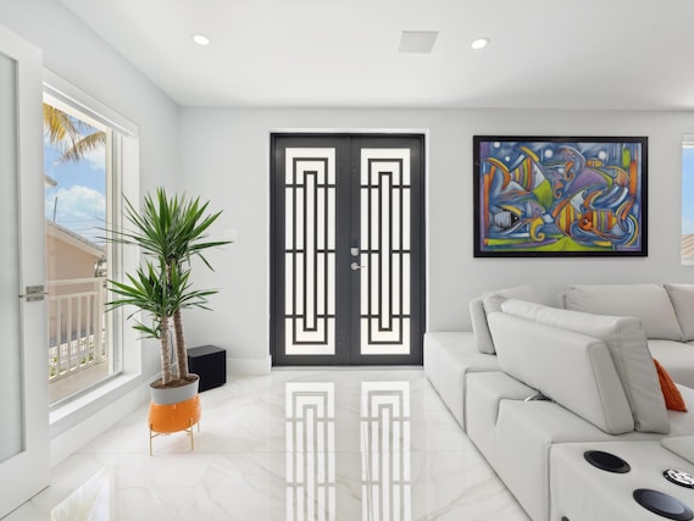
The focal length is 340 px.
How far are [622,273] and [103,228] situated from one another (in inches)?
185

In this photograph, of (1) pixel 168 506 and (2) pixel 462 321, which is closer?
(1) pixel 168 506

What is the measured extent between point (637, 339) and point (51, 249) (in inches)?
140

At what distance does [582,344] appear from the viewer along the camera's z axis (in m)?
1.35

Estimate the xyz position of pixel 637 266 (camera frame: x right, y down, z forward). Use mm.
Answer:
(2987, 63, 3435)

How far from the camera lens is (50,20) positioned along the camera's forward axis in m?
1.90

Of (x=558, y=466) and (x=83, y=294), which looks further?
(x=83, y=294)

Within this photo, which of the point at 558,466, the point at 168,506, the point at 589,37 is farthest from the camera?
the point at 589,37

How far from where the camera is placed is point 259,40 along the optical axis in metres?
2.29

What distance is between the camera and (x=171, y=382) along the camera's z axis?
2122 millimetres

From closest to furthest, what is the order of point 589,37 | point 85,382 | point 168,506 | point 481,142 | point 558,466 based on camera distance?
1. point 558,466
2. point 168,506
3. point 589,37
4. point 85,382
5. point 481,142

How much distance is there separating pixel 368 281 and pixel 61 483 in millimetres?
2660

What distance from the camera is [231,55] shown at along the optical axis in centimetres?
247

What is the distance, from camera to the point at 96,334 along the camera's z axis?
2999 mm

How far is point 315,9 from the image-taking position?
200 centimetres

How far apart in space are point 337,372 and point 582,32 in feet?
10.8

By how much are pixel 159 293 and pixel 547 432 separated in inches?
84.9

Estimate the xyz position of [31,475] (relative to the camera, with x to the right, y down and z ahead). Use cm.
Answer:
(-153, 104, 165)

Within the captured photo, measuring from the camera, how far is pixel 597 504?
103cm

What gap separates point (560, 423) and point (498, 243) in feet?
7.37

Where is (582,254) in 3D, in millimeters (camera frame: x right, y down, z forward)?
(2396, -62, 3402)

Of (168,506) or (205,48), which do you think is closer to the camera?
(168,506)

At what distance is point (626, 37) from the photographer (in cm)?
224
